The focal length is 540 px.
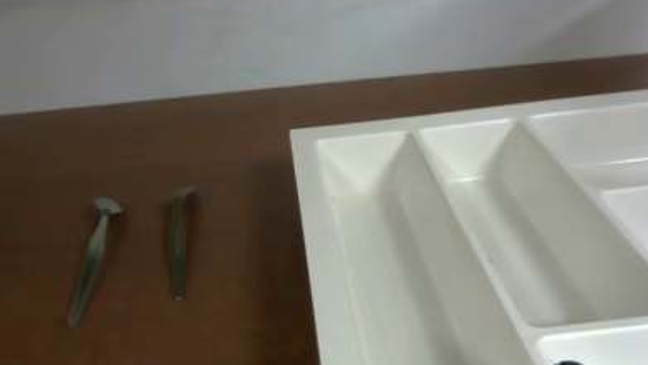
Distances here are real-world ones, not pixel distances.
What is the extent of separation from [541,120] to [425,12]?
8.85 inches

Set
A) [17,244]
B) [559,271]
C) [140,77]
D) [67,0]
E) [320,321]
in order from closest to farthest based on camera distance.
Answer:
[320,321] → [559,271] → [17,244] → [67,0] → [140,77]

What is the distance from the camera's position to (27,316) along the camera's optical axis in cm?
33.7

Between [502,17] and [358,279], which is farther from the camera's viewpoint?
[502,17]

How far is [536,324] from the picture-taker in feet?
1.037

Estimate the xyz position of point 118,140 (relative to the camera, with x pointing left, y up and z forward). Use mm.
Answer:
(208, 42, 533)

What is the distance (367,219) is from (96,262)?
200mm

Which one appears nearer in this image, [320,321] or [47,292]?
[320,321]

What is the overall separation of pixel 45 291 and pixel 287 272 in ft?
0.549

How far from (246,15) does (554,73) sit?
335 millimetres

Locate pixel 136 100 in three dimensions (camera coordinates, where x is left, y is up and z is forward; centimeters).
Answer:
(21.5, 9.3, 60.7)

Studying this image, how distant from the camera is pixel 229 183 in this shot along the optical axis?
454mm

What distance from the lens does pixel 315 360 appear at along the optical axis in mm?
299

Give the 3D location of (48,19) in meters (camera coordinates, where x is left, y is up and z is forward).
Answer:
(0.289, 0.171, 0.553)

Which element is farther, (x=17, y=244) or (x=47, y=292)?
(x=17, y=244)

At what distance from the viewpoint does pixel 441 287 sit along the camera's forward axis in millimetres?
338

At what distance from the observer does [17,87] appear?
23.03 inches

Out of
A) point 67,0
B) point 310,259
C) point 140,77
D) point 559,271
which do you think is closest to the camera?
point 310,259

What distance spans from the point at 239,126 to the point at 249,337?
270 mm

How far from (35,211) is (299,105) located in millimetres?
275

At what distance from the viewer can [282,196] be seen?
433 mm

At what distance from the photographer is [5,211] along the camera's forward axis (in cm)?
43.8

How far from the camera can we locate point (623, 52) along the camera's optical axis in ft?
2.059
